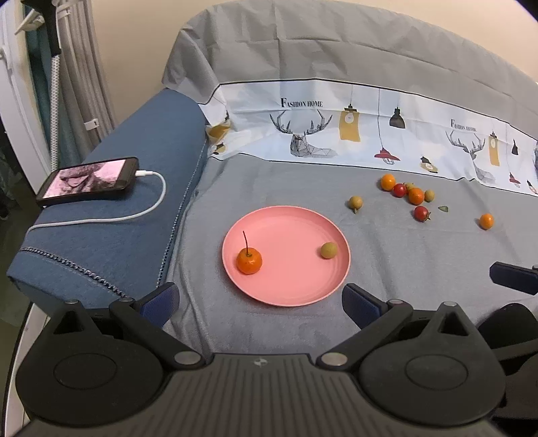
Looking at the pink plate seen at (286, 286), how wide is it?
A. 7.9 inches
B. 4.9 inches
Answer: A
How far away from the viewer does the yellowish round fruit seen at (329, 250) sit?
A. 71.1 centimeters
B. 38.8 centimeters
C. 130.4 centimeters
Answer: B
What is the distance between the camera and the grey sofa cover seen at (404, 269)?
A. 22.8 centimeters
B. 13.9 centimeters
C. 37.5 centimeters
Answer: C
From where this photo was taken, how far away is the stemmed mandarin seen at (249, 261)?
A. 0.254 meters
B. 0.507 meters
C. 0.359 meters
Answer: C
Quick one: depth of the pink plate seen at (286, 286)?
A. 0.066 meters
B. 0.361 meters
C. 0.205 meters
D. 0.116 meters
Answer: B
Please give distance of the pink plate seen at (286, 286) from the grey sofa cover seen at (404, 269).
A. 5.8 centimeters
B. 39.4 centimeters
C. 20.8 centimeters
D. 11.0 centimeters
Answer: C
